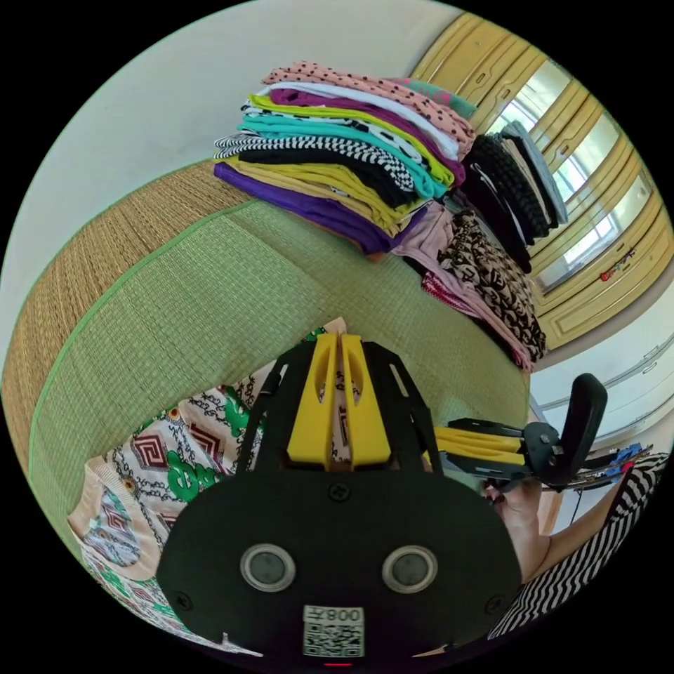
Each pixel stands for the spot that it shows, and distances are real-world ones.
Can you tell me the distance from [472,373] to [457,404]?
0.100 metres

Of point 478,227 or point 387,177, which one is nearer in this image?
point 387,177

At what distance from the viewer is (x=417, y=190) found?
244 mm

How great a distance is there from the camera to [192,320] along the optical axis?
0.761 ft

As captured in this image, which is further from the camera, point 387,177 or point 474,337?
point 474,337

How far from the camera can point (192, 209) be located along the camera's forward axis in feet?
0.940

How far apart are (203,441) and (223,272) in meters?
0.246

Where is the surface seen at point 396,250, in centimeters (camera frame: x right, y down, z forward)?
(13.6, -21.8, 43.0)

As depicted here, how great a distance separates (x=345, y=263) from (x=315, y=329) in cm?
15.9

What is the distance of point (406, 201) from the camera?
0.265 m

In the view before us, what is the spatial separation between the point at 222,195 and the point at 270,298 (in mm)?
315

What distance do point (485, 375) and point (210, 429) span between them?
56.2cm

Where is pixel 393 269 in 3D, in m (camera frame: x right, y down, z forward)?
(0.121, -0.162, 0.412)

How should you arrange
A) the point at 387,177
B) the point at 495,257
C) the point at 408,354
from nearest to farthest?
1. the point at 387,177
2. the point at 408,354
3. the point at 495,257

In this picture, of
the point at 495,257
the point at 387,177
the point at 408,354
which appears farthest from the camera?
the point at 495,257

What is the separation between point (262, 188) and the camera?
326 mm

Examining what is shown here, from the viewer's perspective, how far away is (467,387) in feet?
1.212

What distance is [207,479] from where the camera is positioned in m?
0.173

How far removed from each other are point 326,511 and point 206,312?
0.945 ft

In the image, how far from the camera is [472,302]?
16.82 inches

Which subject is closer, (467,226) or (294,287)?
(294,287)

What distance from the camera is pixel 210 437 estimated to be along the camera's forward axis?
0.193 metres

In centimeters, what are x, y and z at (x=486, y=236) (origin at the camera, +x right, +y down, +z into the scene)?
(53.1, -38.0, 52.9)
